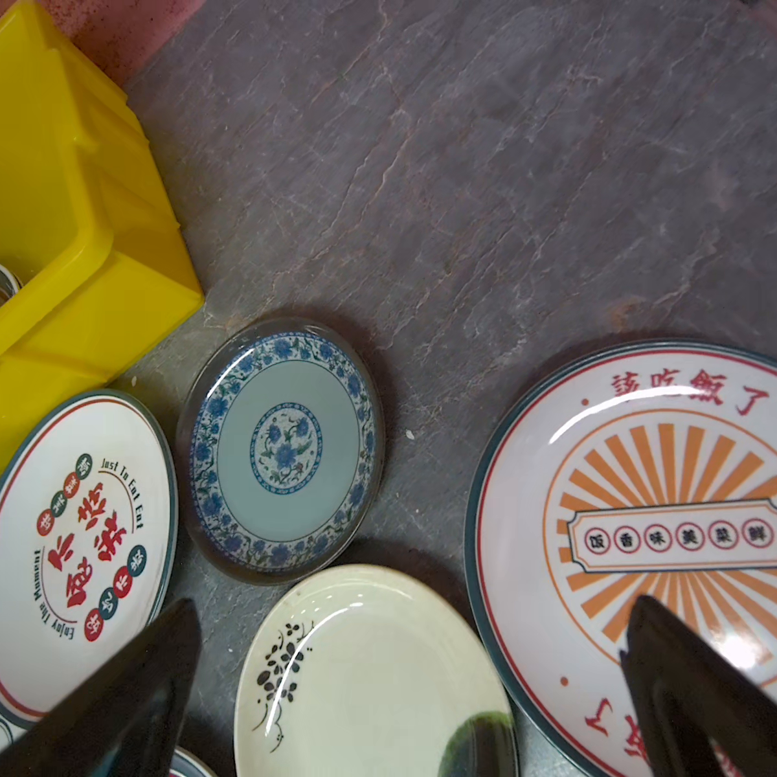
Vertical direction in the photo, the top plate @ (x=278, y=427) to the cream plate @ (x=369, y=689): down.
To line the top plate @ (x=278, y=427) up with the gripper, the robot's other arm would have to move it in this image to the right.
